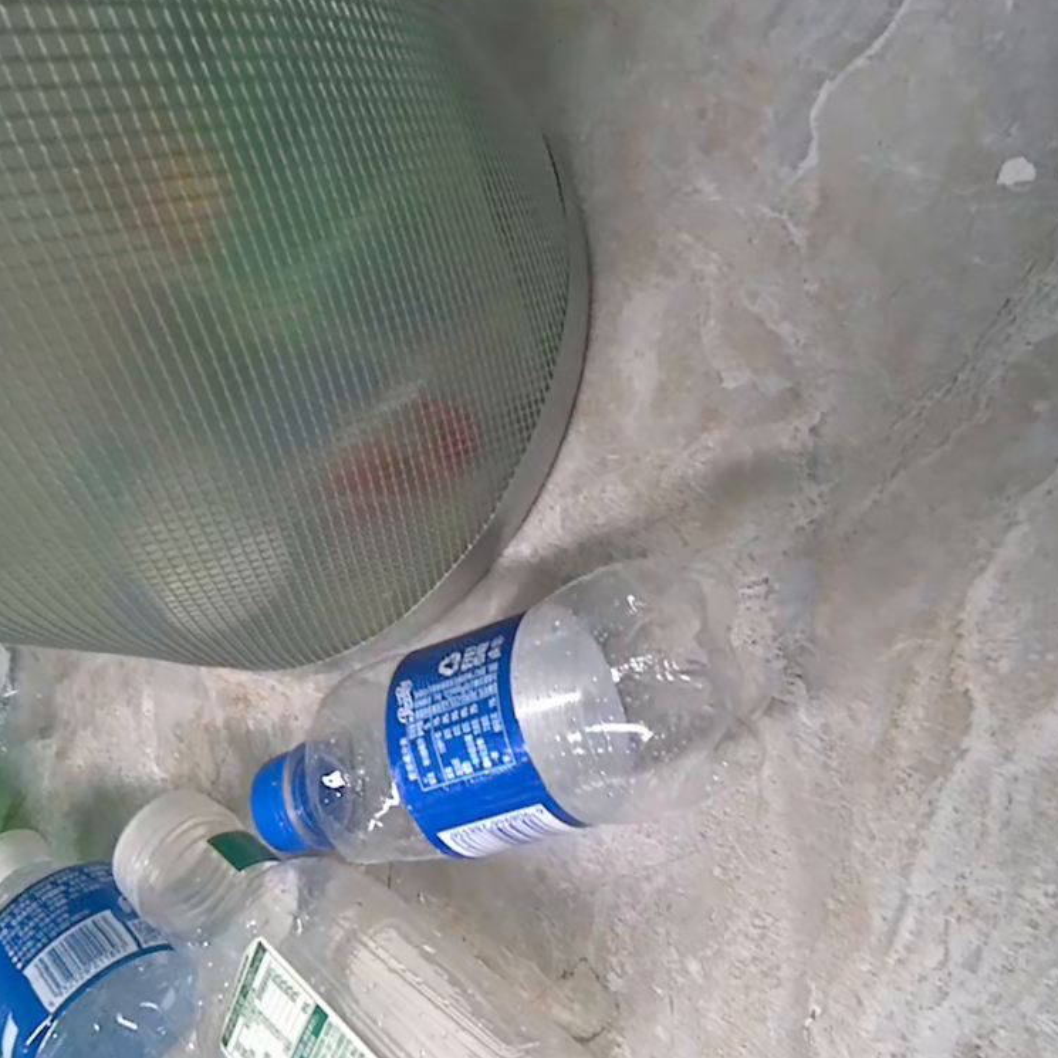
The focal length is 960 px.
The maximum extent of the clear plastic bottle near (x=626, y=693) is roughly 14.8 centimetres.
